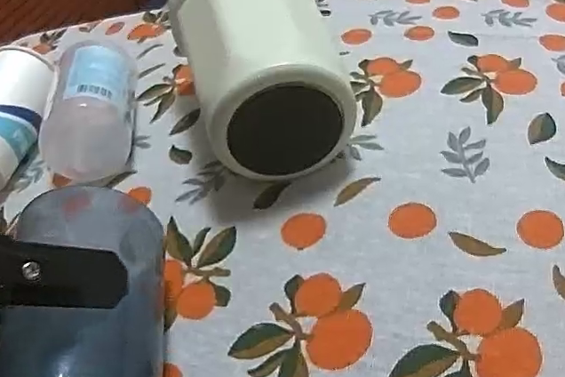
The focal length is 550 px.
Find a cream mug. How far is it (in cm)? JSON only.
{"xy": [268, 75], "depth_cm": 21.9}
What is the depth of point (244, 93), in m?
0.22
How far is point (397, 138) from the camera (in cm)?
27.2
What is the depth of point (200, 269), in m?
0.25
